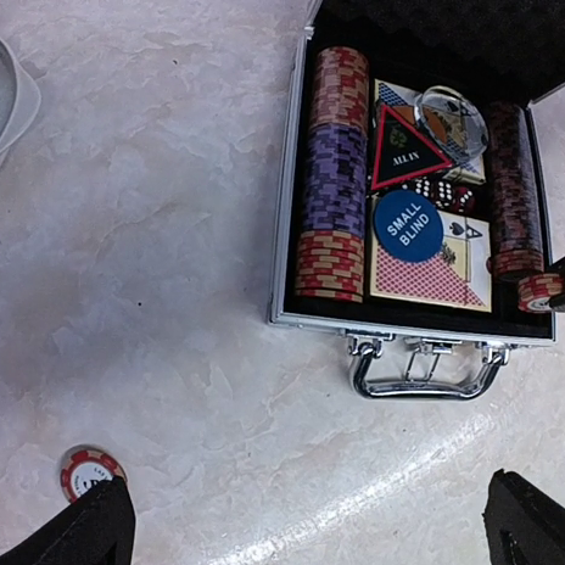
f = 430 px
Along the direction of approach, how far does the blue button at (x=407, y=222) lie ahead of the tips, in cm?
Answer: 19.1 centimetres in the pointing direction.
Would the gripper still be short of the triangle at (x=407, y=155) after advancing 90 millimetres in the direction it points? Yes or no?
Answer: Yes
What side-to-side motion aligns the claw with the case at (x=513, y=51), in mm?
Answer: Something like 161 millimetres right.
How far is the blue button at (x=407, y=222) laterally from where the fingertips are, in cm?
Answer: Close to 6.5 centimetres right.
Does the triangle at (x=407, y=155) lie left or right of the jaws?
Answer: Going by the photo, right.
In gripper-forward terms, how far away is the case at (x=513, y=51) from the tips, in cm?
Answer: About 25.7 centimetres, forward only.
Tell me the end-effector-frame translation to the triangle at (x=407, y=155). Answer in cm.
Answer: It's 6.7 centimetres right, 5.1 centimetres up and 21.0 centimetres forward.
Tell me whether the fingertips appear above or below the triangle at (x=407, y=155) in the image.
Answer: In the image, the fingertips are below the triangle at (x=407, y=155).
